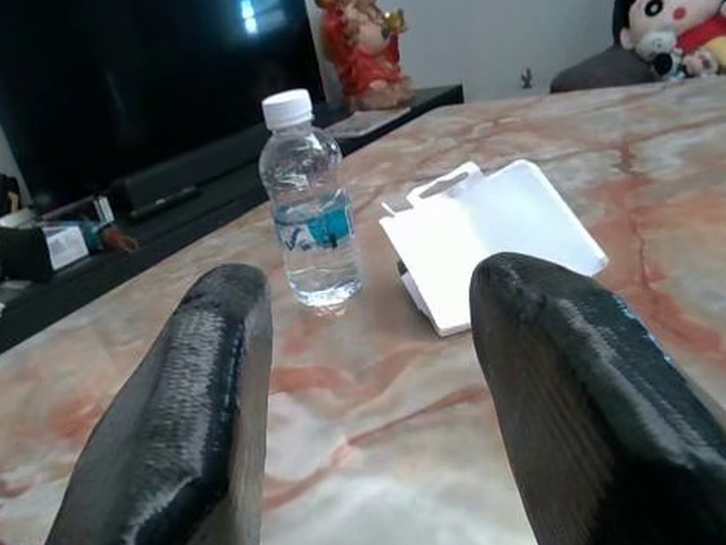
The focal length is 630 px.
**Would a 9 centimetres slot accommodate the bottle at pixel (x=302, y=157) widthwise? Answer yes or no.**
yes

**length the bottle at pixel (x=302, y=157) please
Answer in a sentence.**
I make the bottle at pixel (x=302, y=157) about 13.6 centimetres.

